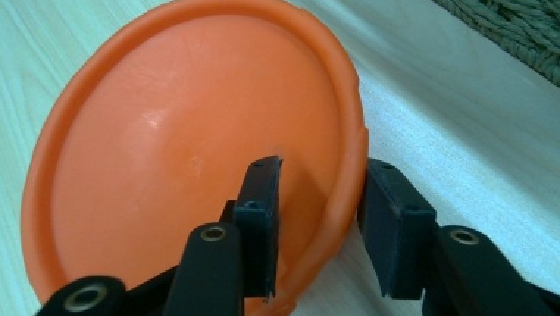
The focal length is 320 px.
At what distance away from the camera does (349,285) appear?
0.116 meters

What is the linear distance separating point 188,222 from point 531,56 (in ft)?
0.473

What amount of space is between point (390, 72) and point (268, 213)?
3.86 inches

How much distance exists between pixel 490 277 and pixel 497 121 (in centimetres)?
9.1

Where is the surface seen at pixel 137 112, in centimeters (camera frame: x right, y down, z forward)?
(-6.2, -2.0, 14.1)

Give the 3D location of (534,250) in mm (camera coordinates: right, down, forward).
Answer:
(87, 32, 106)

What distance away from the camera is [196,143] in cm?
13.1

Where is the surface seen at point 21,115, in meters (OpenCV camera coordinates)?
(-0.144, -0.024, 0.180)

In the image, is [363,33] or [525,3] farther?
[363,33]

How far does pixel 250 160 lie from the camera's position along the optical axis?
4.64 inches

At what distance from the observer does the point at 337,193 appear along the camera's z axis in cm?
8.7

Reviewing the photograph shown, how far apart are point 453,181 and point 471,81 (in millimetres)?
44

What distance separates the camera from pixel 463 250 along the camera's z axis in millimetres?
60

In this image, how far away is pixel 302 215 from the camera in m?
0.096

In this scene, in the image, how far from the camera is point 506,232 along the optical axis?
0.358 feet

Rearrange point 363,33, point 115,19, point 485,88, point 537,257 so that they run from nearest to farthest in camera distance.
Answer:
point 537,257
point 485,88
point 363,33
point 115,19

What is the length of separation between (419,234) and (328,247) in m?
0.024

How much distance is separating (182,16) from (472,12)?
122 mm

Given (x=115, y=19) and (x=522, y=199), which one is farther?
(x=115, y=19)

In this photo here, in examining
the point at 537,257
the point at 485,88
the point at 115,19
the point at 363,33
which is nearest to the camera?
the point at 537,257

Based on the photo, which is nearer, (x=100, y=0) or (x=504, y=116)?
(x=504, y=116)

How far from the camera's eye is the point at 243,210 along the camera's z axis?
70mm

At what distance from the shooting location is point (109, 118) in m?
0.142
